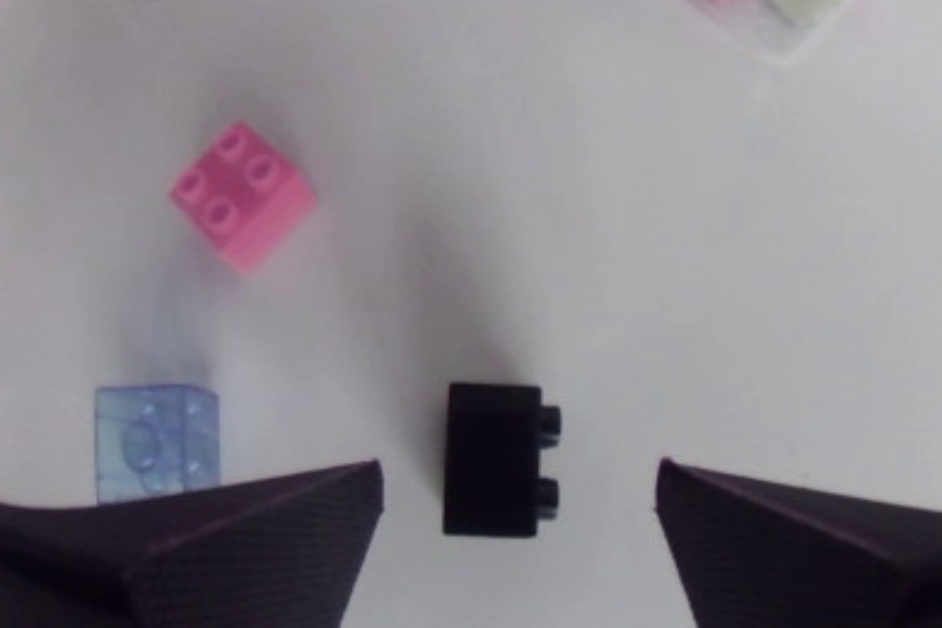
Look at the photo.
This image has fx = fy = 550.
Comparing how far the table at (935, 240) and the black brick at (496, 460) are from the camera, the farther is the table.
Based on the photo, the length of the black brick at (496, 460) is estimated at 3 centimeters.
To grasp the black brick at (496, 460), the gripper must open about 2 centimeters.
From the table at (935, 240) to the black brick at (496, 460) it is 18 centimeters.
